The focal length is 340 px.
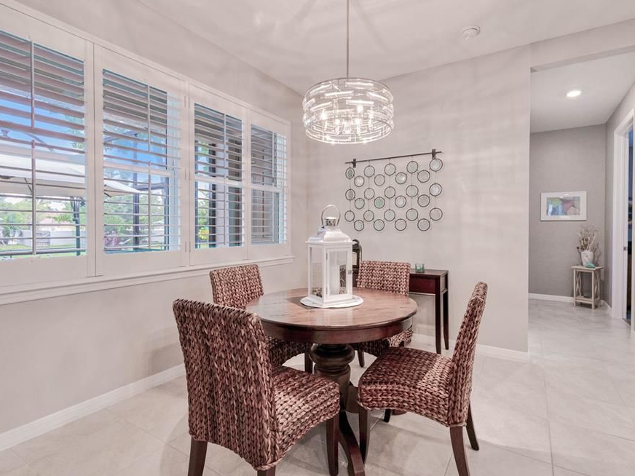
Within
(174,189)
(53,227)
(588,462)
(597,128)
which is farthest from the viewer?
(597,128)

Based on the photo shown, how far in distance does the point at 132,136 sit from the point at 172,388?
1892 mm

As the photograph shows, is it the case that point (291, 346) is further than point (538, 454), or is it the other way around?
point (291, 346)

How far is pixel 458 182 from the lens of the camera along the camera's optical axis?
10.9 ft

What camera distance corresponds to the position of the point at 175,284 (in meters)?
2.81

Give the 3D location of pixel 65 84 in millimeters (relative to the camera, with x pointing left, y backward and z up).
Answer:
(1536, -2156, 944)

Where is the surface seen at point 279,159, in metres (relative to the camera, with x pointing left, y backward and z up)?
(0.42, -3.89, 0.90)

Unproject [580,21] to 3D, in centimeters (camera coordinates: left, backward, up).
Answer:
(-212, -261, 174)

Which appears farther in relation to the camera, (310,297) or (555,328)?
(555,328)

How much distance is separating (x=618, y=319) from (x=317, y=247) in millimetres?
4607

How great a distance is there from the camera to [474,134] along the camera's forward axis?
3233 millimetres

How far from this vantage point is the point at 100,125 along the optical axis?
2302 mm

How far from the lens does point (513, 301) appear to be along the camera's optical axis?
10.0ft

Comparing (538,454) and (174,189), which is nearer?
(538,454)

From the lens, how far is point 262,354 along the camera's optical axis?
1210mm

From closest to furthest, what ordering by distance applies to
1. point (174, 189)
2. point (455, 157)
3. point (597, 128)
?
point (174, 189), point (455, 157), point (597, 128)

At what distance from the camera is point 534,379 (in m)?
2.60

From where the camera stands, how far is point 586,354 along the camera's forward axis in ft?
10.0

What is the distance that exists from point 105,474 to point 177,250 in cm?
153

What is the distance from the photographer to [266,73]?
366 centimetres

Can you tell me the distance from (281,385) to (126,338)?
1.53m

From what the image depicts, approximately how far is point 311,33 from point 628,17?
2.52 metres

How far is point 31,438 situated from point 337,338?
192 centimetres
